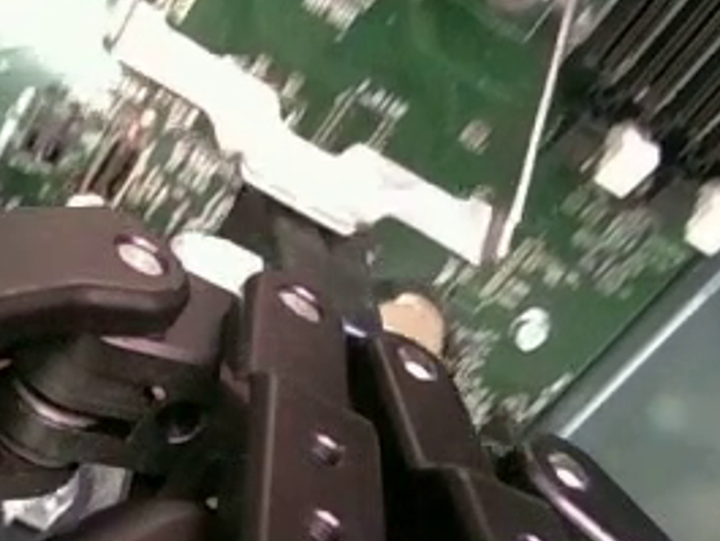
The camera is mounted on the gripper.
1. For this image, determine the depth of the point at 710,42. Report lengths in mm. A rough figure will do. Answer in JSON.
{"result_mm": 193}
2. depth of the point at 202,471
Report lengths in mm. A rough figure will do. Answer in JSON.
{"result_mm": 104}
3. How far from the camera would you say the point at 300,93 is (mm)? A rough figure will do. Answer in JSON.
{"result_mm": 194}
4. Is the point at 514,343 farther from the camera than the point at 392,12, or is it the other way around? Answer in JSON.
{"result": "point at 514,343"}
